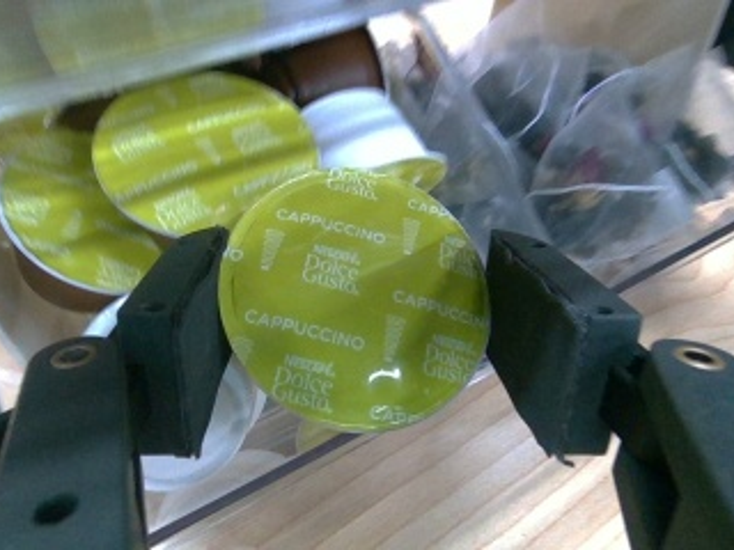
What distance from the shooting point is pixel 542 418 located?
81 millimetres

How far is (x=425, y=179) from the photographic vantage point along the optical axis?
5.75 inches

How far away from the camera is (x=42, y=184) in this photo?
11.8 cm

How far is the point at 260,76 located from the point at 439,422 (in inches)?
5.30

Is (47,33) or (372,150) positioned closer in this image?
(47,33)

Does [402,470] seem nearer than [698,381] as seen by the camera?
No

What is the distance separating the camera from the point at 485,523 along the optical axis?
6.61 inches

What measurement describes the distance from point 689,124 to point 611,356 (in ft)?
0.571

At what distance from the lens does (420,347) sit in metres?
0.085

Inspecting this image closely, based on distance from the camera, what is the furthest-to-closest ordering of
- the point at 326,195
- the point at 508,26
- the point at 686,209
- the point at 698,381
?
the point at 508,26
the point at 686,209
the point at 326,195
the point at 698,381

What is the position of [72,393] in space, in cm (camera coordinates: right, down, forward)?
(-3.7, 1.5, 6.0)

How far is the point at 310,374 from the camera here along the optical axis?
7.8cm

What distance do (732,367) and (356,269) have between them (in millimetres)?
54

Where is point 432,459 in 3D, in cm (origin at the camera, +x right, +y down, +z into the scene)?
(2.3, 6.6, 18.0)

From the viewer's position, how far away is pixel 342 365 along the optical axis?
8.0 cm

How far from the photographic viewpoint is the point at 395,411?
0.266 ft

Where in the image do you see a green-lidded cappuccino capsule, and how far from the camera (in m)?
(345, 269), 0.086 m

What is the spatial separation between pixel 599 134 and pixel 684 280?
119mm
